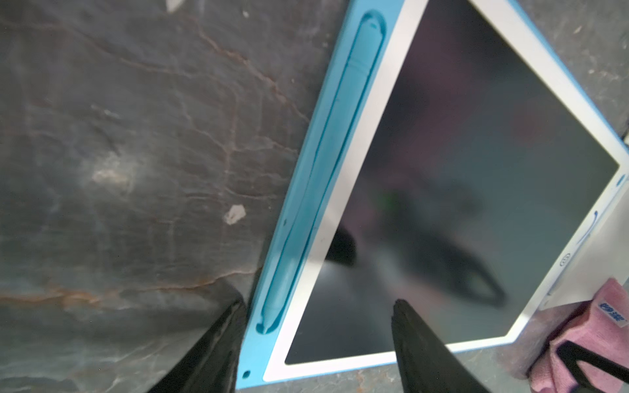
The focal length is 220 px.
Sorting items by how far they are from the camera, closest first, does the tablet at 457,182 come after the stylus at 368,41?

Yes.

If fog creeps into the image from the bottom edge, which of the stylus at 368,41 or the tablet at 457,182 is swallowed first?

The tablet.

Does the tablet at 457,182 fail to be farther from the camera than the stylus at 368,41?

No.

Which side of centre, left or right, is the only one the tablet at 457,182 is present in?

Right.

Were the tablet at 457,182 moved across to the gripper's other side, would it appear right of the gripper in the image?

No.

